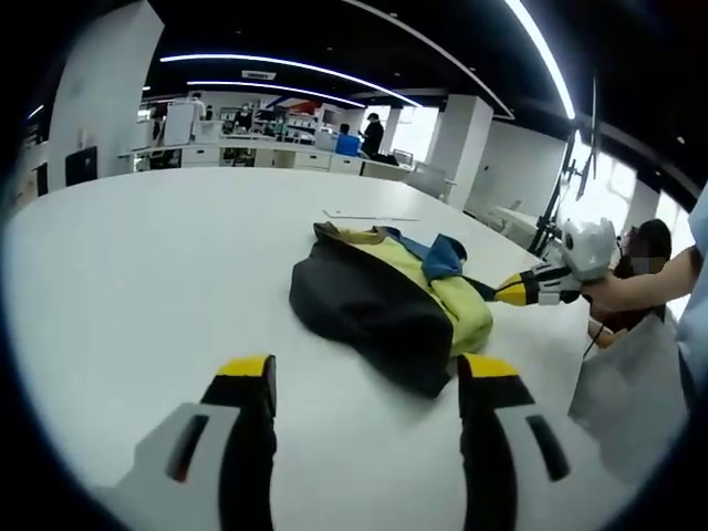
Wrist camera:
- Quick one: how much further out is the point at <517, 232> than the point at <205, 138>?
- 21.2 inches
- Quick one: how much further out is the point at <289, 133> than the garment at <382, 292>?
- 193.4 inches
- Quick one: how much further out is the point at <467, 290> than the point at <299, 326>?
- 1.8 inches
